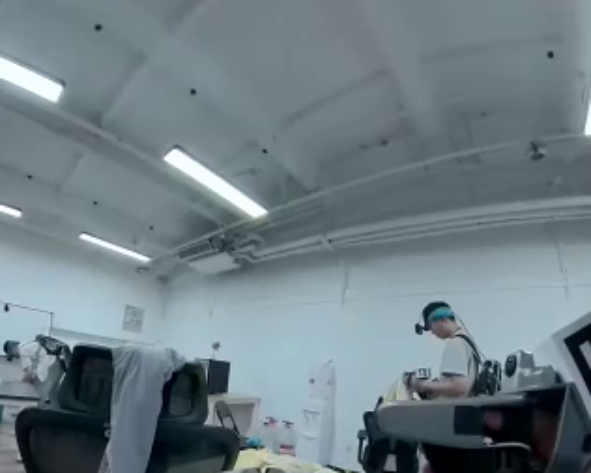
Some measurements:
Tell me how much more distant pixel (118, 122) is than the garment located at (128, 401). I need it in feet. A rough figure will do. ~8 feet
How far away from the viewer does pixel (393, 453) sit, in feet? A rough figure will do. ~6 feet
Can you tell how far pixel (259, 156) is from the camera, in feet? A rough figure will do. ~12 feet
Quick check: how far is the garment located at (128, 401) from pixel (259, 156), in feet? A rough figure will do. ~11 feet
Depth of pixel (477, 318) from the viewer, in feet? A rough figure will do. ~9 feet
